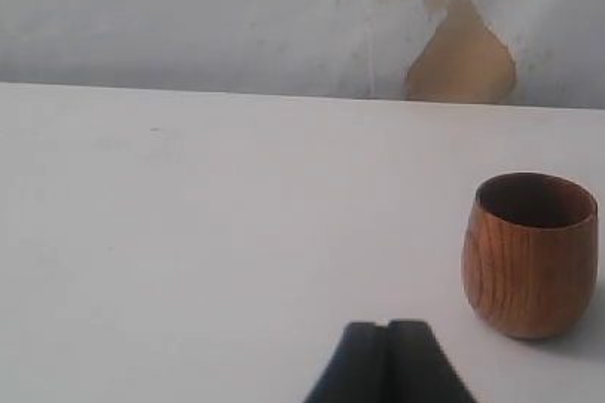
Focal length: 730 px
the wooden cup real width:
0.07 meters
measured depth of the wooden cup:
0.38 meters
